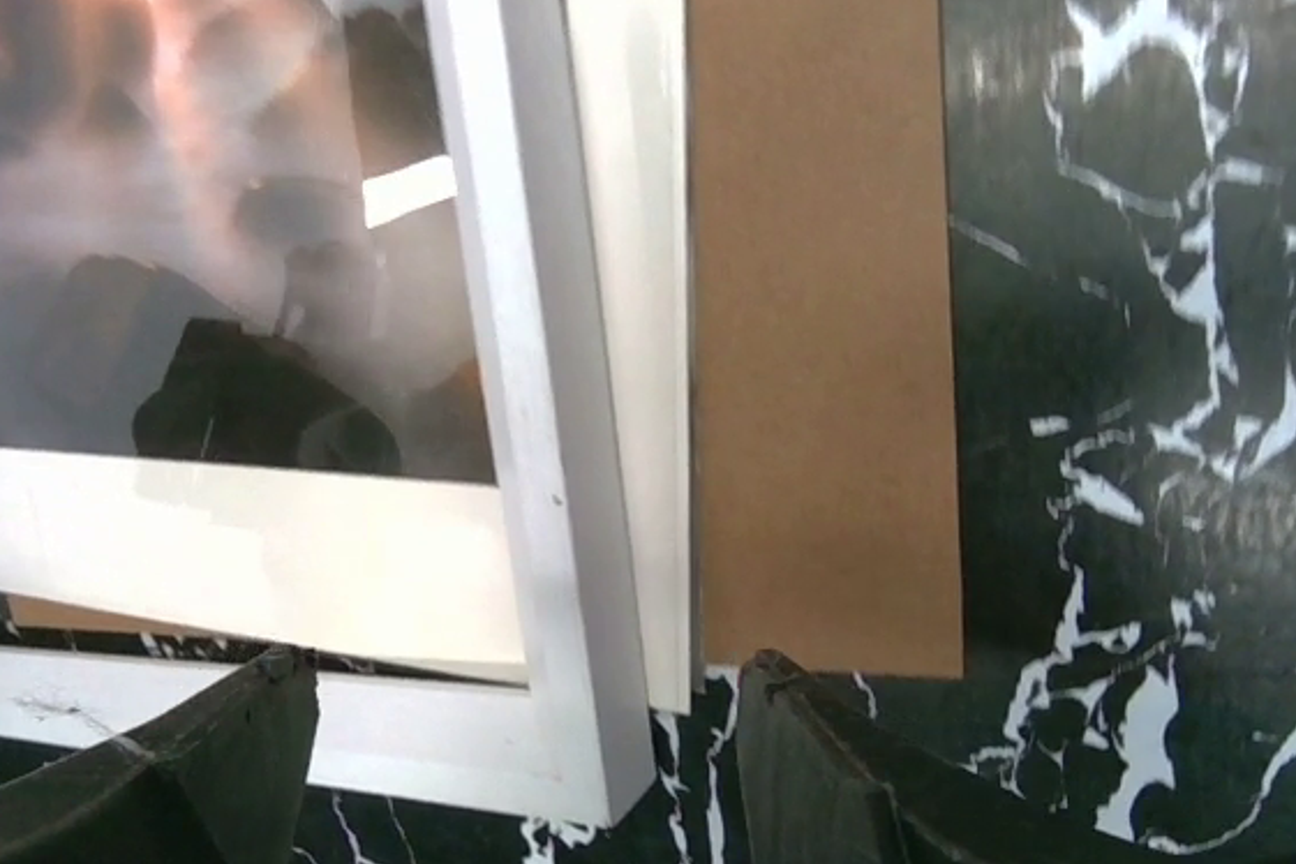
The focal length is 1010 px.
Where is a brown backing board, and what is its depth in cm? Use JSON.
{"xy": [818, 84], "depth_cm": 18.1}
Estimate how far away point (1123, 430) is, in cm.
17.6
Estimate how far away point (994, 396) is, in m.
0.185
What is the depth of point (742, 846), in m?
0.236
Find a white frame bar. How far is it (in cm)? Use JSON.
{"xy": [539, 749], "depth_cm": 22.4}
